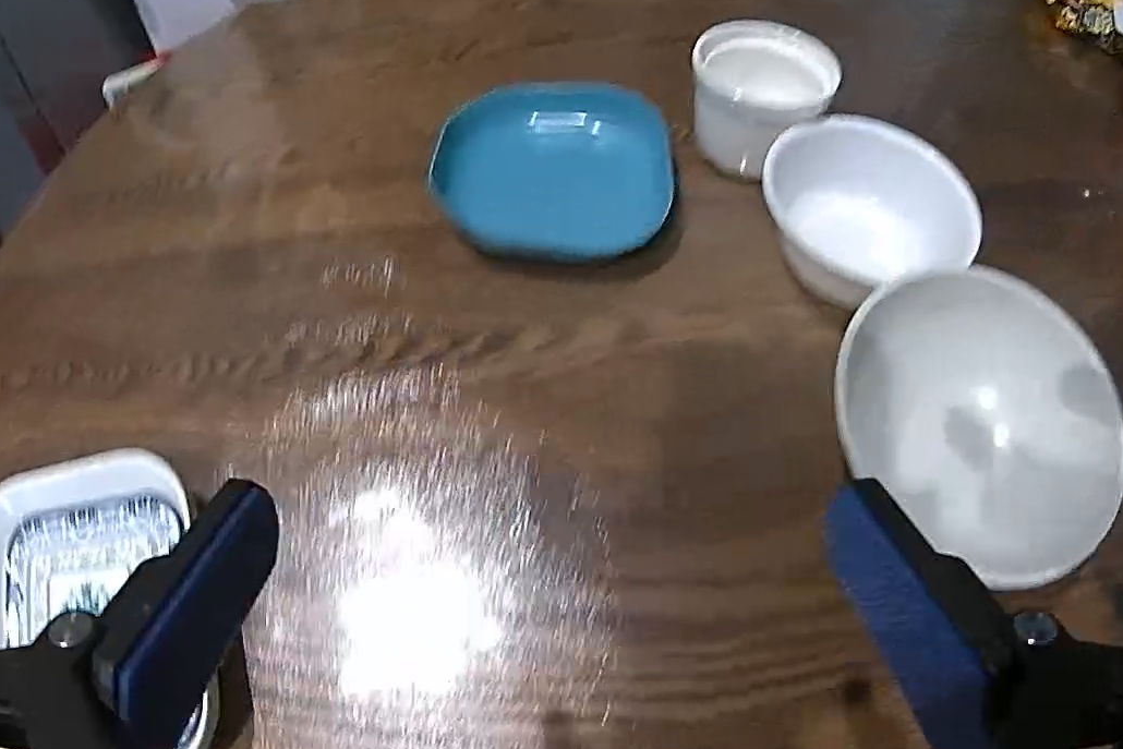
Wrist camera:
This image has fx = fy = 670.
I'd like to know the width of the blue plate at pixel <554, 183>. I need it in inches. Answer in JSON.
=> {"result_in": 6.0}
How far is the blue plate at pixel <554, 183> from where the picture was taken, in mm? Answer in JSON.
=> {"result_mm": 410}
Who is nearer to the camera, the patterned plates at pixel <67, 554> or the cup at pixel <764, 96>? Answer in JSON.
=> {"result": "patterned plates"}
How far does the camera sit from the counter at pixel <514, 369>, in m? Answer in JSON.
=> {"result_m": 0.338}
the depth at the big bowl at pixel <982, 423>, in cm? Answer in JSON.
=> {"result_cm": 28.4}
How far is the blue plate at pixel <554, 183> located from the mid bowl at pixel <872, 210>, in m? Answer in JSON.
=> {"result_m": 0.199}
